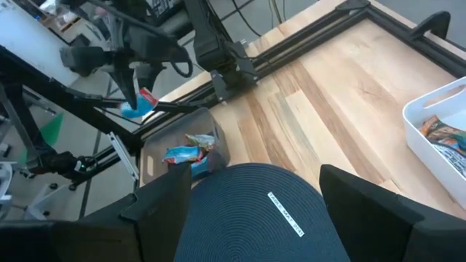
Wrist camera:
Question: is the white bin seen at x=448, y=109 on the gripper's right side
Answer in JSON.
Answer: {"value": true}

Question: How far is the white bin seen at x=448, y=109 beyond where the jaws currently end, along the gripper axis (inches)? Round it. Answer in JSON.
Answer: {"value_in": 10}

